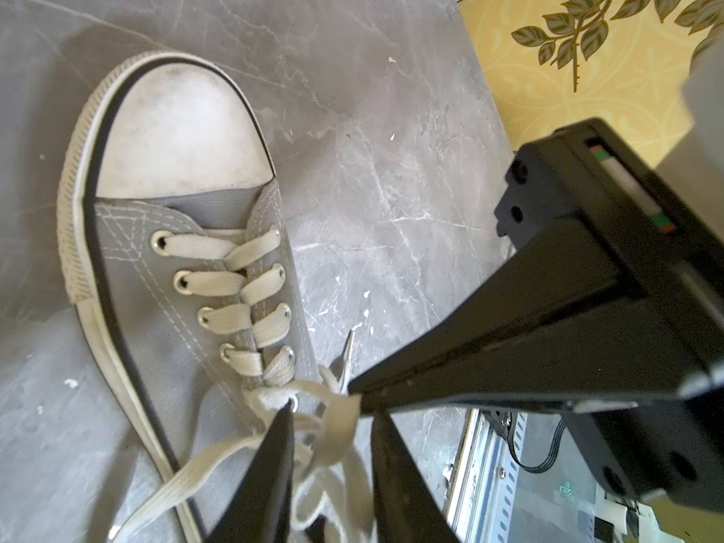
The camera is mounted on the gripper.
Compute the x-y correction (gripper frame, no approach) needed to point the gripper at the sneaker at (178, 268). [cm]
left by 5.6 centimetres; up by 2.2 centimetres
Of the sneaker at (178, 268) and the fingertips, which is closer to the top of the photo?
the sneaker at (178, 268)
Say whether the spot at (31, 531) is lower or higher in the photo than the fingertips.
lower
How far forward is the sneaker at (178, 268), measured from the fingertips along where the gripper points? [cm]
4.4 centimetres
